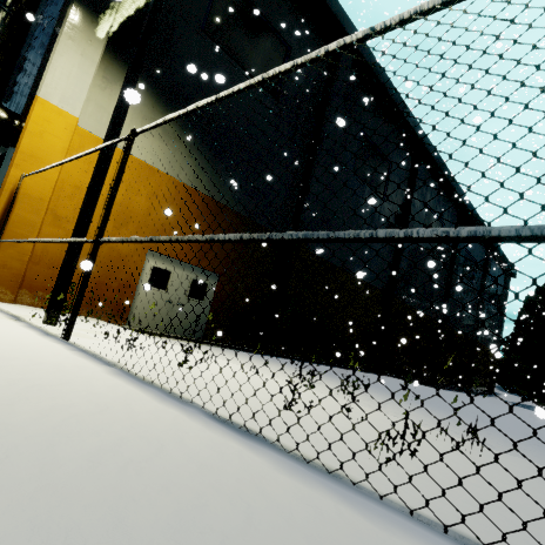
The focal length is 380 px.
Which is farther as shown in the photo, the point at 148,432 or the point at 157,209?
the point at 157,209

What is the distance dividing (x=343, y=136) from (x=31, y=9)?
50.1ft

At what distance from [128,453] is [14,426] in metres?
0.54

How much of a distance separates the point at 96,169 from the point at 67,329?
3.15 meters

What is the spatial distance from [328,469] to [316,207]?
52.5 feet

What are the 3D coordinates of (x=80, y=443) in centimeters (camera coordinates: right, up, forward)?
(-85, -77, 175)

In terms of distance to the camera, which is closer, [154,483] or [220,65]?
[154,483]

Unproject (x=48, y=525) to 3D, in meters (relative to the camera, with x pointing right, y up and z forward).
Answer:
(-0.62, -0.71, 1.09)

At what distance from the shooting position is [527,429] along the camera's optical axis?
28.5 ft

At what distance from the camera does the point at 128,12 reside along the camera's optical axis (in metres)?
11.6

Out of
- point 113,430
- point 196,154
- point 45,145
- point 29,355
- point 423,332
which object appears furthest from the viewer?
point 423,332

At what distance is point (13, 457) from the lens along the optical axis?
4.77 ft

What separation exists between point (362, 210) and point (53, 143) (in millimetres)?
15243

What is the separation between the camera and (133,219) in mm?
11969

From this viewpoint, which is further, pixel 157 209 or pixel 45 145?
pixel 157 209

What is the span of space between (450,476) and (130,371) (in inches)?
115

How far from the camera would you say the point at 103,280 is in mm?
11453

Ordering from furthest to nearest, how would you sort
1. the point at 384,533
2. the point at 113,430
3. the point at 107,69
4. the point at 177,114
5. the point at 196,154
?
1. the point at 196,154
2. the point at 107,69
3. the point at 177,114
4. the point at 113,430
5. the point at 384,533

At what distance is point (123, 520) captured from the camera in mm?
1191

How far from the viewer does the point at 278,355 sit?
1614 centimetres

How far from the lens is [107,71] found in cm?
1125

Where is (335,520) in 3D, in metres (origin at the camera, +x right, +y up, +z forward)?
(0.25, -0.98, 1.44)

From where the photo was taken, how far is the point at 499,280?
145ft
